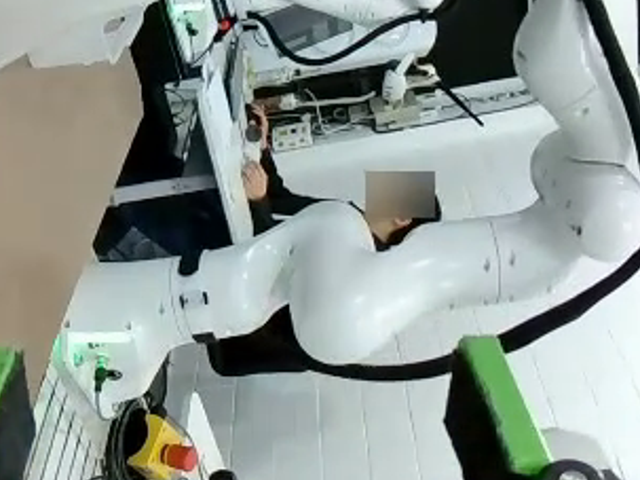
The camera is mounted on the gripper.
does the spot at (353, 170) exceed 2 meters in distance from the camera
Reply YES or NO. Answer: YES.
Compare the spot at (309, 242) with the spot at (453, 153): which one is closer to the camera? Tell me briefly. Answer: Closer: the spot at (309, 242)
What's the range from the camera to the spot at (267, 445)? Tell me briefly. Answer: Estimated at 3.37 meters.
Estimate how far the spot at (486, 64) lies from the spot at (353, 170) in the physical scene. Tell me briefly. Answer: I'd say 1.21 meters.
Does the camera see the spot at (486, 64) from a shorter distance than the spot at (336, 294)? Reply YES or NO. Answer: NO.
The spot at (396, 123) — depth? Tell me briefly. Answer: I'd say 5.25 meters.
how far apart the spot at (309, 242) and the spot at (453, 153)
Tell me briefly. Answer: Just about 4.16 meters.
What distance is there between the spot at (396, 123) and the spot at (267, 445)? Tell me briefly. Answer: It's about 2.66 meters.
